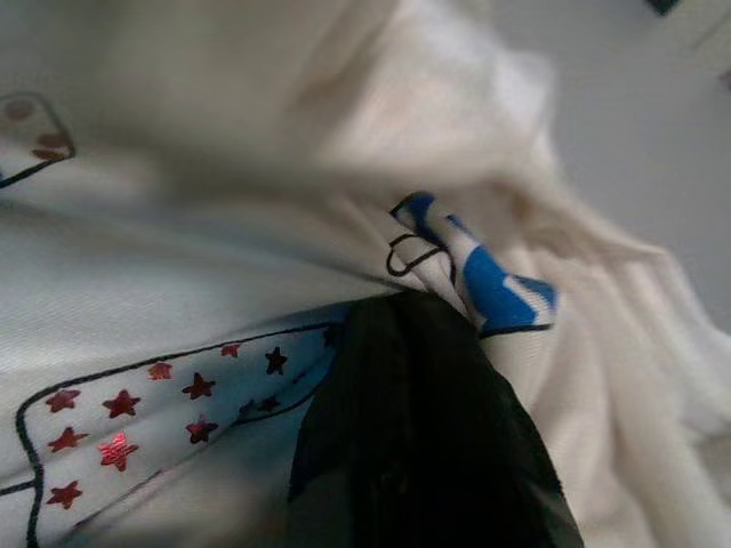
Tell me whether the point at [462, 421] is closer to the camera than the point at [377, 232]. Yes
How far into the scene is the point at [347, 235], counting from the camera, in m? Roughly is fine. 0.09 m
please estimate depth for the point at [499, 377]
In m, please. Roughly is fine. 0.07 m
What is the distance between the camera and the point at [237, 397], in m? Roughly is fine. 0.08 m
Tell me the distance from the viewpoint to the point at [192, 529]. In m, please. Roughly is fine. 0.08 m
